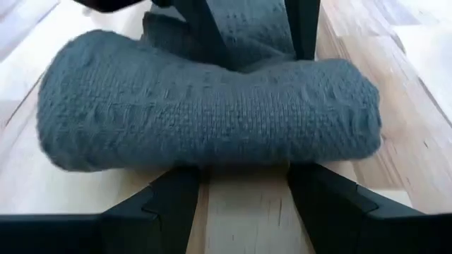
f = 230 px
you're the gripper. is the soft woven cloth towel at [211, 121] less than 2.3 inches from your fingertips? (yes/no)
yes

